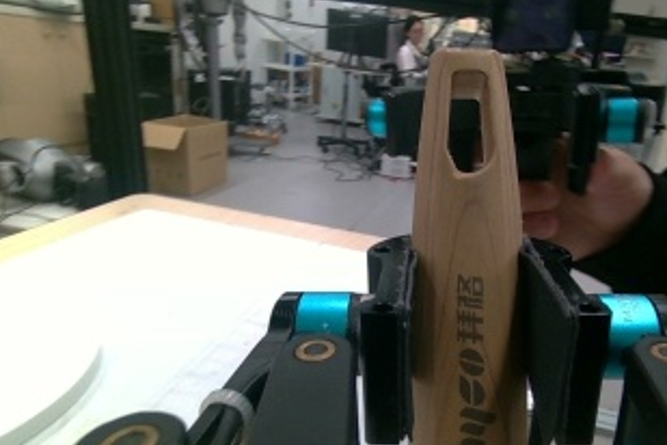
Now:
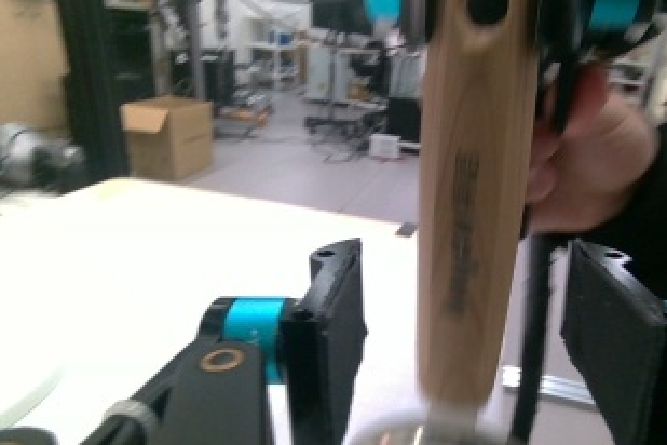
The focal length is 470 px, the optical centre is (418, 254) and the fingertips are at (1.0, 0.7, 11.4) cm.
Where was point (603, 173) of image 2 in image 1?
[605, 215]
